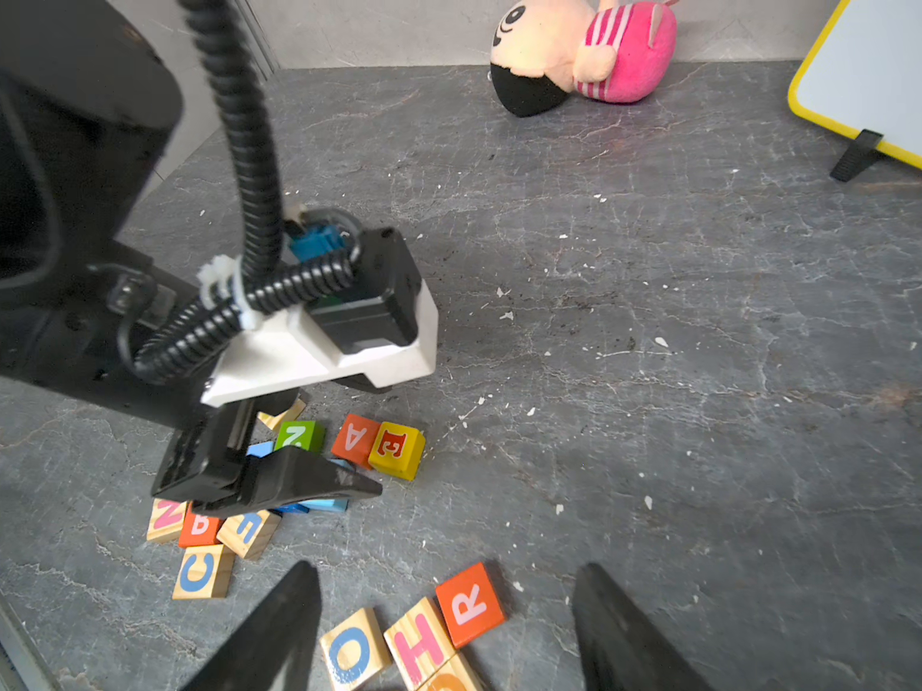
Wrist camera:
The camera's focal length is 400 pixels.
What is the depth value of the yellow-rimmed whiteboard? 10.3 in
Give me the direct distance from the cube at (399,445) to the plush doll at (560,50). 14.8 in
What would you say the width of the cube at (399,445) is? 1.3 in
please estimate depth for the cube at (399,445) 10.5 in
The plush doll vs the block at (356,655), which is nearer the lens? the block
